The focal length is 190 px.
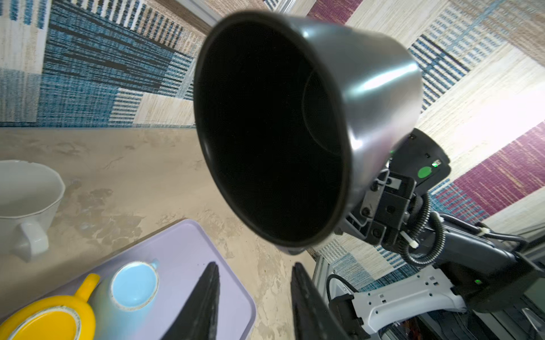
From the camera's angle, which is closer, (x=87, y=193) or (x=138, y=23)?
(x=87, y=193)

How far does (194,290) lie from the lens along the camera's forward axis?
2.93 inches

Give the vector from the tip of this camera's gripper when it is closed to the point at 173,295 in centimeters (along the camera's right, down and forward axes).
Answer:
(-16.6, 18.2, 26.8)

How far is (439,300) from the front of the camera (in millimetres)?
356

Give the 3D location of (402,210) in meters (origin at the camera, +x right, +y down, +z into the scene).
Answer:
(0.128, 0.039, 0.172)

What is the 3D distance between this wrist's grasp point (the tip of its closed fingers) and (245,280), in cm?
45.3

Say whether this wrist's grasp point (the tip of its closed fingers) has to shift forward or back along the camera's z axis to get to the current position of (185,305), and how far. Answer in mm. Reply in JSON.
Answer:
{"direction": "back", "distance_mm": 26}

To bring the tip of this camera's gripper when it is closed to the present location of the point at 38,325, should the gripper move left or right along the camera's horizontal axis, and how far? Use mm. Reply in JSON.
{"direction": "left", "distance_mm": 216}

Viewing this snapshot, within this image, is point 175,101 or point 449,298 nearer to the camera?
point 449,298

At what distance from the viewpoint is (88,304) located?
22.3 centimetres

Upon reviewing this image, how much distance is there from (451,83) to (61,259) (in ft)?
3.11

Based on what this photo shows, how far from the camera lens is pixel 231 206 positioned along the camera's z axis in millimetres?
93

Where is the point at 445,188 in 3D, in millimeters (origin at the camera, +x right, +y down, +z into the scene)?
(561, 69, 578)

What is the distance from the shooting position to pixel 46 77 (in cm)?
38.6

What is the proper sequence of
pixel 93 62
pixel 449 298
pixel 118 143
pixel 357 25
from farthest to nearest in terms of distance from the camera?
pixel 357 25
pixel 118 143
pixel 93 62
pixel 449 298

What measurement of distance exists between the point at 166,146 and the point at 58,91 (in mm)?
266

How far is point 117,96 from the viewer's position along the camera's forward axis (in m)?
0.52

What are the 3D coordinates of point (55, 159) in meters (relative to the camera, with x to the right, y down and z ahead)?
(-0.420, -0.008, 0.388)

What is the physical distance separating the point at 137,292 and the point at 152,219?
8.32 inches

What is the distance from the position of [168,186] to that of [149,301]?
1.044ft

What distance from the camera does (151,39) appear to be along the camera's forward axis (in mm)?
481

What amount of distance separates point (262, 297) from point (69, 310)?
388mm

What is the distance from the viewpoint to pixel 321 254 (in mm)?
789

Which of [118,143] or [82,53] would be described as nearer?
[82,53]

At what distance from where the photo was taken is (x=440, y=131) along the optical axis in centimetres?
56.2

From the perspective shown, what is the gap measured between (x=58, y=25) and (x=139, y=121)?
0.30 metres

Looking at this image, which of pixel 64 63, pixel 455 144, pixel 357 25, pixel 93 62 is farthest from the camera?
pixel 357 25
